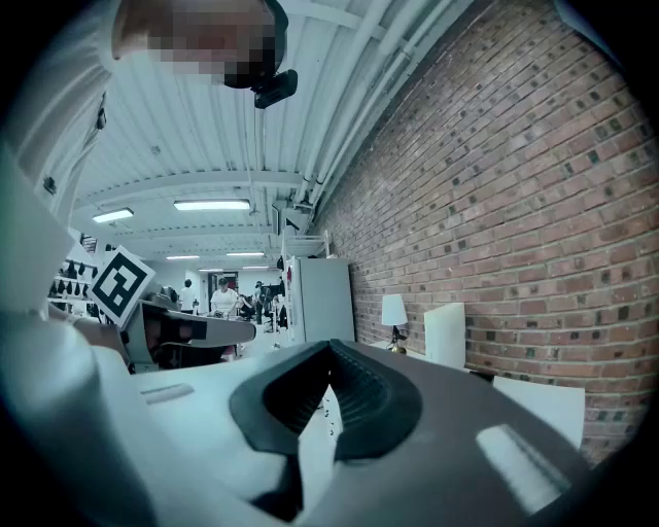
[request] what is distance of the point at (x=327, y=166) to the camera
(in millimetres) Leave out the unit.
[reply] 1564
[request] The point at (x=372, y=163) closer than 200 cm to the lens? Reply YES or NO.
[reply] YES
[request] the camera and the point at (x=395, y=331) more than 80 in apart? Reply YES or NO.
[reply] NO
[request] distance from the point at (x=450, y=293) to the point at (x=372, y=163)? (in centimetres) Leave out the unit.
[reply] 121.6
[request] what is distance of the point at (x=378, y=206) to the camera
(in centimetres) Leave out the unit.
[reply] 119.6
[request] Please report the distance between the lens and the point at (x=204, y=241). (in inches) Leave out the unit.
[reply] 145.9
